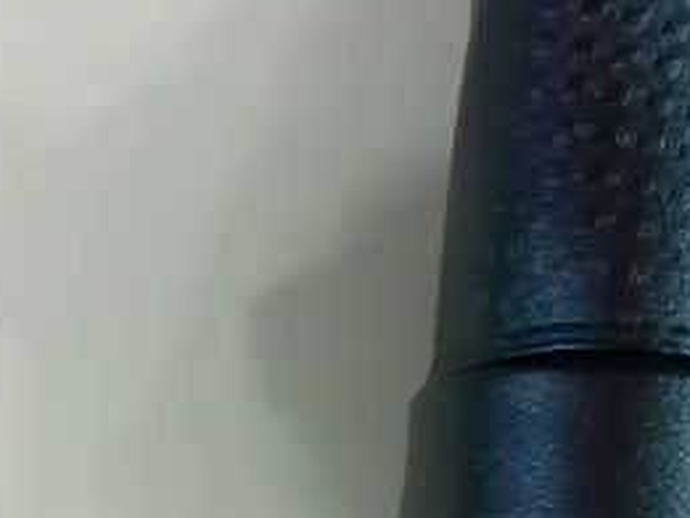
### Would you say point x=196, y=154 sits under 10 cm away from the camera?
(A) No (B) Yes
(A) No

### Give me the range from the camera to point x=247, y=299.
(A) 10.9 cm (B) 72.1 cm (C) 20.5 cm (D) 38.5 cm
(C) 20.5 cm

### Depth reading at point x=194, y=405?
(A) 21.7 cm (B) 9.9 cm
(A) 21.7 cm

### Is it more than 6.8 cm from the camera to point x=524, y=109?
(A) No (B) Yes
(B) Yes

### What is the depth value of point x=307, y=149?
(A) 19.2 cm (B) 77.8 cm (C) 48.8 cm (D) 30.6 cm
(A) 19.2 cm

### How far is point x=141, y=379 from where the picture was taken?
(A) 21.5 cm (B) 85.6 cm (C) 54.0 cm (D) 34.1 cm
(A) 21.5 cm

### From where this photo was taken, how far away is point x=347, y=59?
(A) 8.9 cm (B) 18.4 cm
(B) 18.4 cm

